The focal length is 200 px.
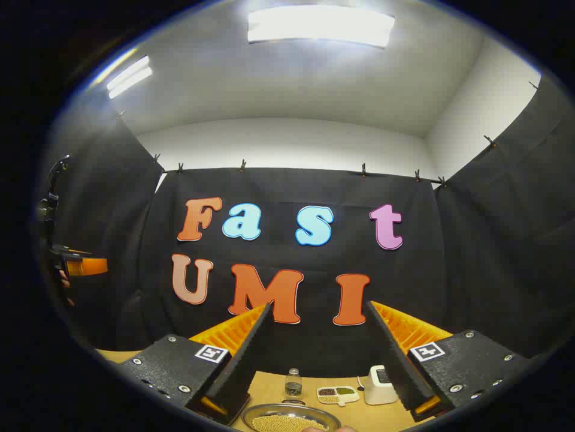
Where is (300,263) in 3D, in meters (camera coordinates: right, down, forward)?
(0.046, 0.202, 0.708)

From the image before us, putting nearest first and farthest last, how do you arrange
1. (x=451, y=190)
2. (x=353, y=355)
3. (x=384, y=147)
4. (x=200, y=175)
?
1. (x=353, y=355)
2. (x=451, y=190)
3. (x=200, y=175)
4. (x=384, y=147)

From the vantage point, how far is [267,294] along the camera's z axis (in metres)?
0.681

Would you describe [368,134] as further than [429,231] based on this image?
Yes

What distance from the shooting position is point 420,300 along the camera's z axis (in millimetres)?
561

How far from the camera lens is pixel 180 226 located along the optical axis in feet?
2.763

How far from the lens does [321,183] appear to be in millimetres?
847

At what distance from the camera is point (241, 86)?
4.910ft

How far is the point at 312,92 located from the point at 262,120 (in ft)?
2.089

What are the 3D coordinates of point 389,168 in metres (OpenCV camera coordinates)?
(0.876, -0.479, 1.461)

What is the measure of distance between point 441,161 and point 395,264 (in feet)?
4.746

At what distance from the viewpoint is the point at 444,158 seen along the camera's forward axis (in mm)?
1255

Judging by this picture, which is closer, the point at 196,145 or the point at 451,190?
the point at 451,190

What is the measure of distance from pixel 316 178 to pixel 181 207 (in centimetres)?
69.7

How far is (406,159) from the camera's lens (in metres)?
1.483

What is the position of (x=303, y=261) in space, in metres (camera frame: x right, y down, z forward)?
(0.057, 0.197, 0.708)

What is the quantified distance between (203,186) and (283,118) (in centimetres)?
140.2

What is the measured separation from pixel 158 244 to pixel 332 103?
1946 millimetres

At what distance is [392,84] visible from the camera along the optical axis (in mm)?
1139

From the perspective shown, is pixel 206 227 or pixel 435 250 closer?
pixel 435 250

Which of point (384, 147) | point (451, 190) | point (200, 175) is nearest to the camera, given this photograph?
point (451, 190)

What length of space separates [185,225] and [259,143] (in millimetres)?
1205

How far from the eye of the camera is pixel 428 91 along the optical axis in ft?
3.378
